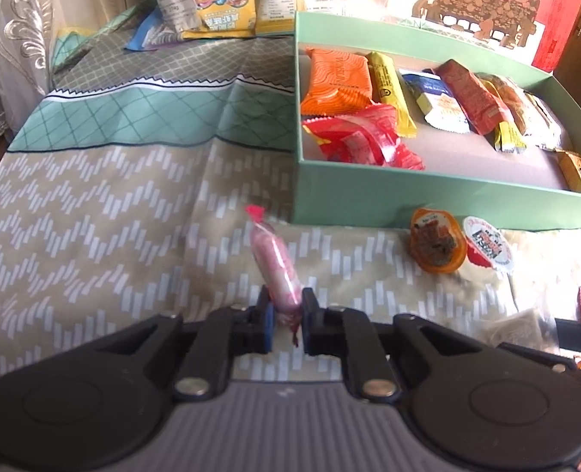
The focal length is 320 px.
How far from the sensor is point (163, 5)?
0.981 feet

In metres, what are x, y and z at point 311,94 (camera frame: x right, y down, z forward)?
(0.018, -0.118, 0.248)

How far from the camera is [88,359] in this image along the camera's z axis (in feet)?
0.203

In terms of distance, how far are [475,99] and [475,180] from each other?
183 millimetres

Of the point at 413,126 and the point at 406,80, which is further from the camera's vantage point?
the point at 406,80

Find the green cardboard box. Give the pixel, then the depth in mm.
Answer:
[411, 199], 180 mm

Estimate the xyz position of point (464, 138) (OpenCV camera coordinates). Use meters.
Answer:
(0.168, -0.091, 0.264)

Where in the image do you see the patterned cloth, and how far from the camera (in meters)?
(89, 242), 0.188 meters

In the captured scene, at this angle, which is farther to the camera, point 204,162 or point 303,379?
point 204,162

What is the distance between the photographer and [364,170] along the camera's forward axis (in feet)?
0.526

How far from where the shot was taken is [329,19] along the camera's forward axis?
0.933 feet

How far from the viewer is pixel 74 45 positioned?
14.07 inches

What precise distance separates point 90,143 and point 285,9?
26.8 cm

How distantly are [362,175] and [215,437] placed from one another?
14.4cm

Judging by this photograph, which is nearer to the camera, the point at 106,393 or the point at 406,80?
the point at 106,393

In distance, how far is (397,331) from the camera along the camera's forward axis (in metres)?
0.090

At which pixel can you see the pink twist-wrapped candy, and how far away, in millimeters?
(274, 268), 132 millimeters

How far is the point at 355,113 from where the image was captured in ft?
0.736

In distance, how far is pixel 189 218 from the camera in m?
0.198

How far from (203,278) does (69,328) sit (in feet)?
0.302
